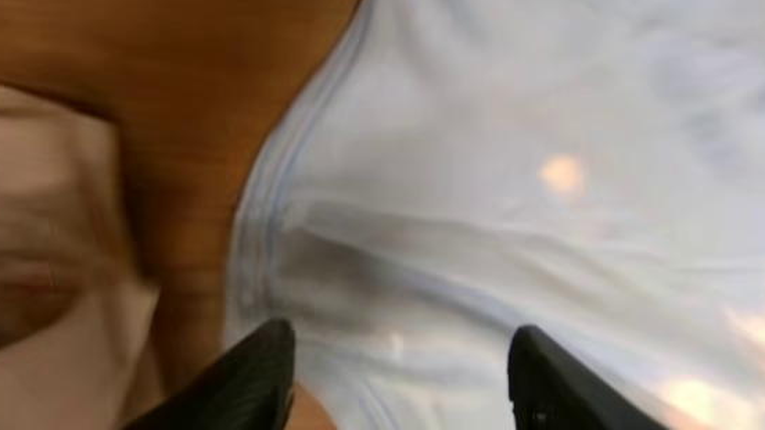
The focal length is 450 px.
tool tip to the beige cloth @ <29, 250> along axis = 4.5cm
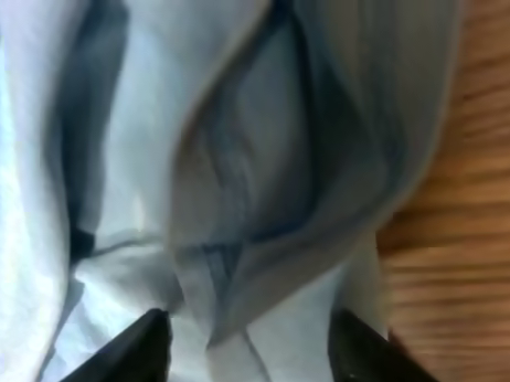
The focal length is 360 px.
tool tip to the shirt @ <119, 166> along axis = 4.1cm
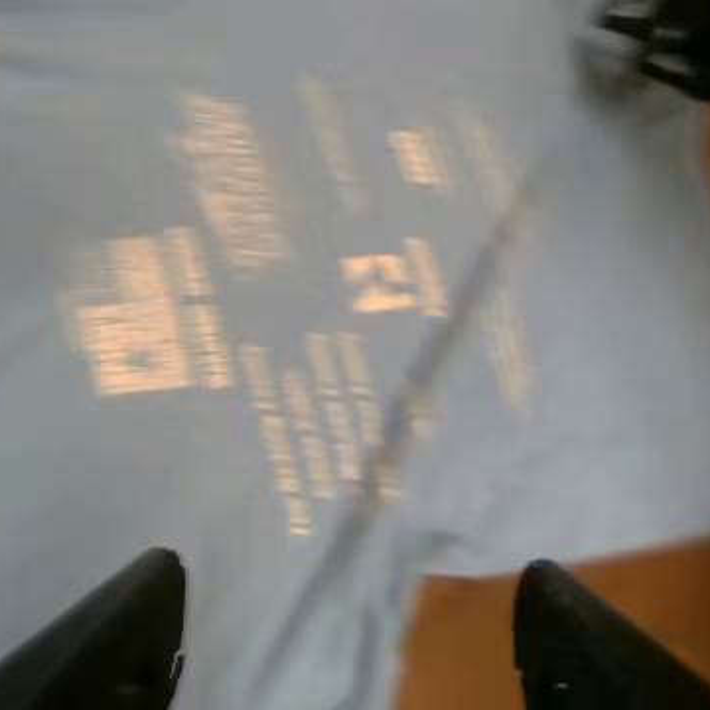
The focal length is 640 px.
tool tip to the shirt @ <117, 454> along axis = 20.6cm
